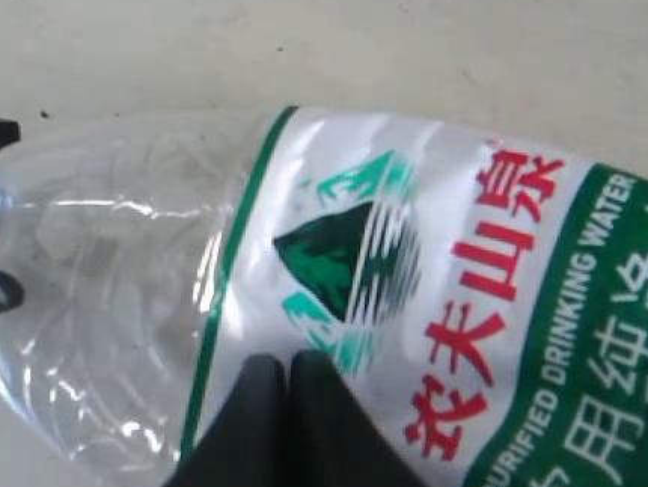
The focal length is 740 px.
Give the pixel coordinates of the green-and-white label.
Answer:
[496, 288]

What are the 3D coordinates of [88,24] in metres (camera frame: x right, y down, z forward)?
(-0.057, -0.053, 0.176)

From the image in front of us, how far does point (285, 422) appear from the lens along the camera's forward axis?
0.099 meters

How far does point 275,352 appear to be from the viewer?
11.5 cm

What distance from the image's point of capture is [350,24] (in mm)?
148

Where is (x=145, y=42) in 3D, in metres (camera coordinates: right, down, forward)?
(-0.041, -0.046, 0.169)

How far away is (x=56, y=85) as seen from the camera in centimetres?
18.0

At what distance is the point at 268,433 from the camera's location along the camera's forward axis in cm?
9.2

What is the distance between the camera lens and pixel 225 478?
0.268 feet

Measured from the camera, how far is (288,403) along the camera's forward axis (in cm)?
10.2

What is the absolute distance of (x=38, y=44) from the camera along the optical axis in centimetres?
18.2
